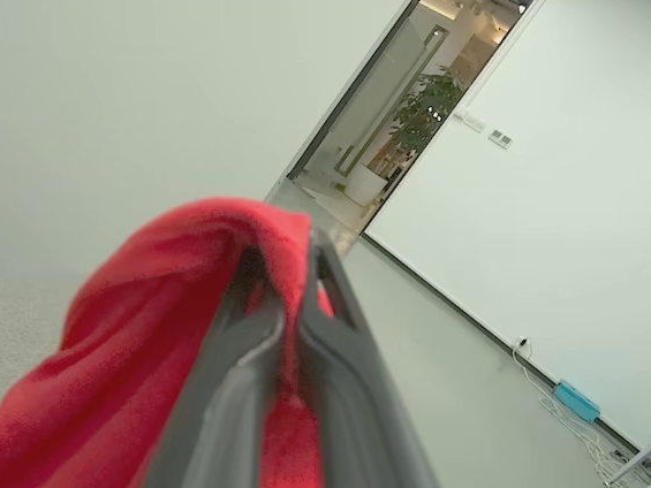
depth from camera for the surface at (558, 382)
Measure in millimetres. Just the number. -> 3860
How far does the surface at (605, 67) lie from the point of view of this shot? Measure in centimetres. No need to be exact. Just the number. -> 374
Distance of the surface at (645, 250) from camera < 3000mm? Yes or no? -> No.
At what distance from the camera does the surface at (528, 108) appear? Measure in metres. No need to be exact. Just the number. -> 3.90
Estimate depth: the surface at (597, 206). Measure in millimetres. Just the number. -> 3760
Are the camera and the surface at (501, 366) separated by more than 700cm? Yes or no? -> No.
